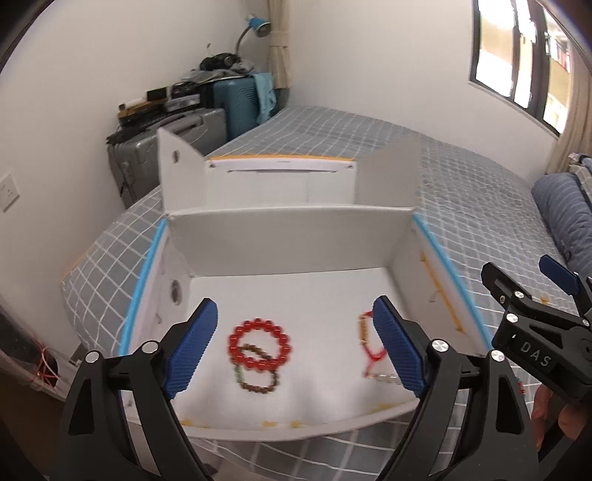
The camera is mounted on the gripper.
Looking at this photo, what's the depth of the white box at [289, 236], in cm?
29.3 cm or so.
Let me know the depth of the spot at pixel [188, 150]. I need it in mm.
I'd estimate 331 mm.
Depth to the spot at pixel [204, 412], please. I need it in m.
Around 0.190 m.
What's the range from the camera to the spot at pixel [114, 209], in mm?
Estimated at 698 mm.
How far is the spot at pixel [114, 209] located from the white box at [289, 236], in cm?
Estimated: 82.9 cm.
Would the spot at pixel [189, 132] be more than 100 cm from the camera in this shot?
No.
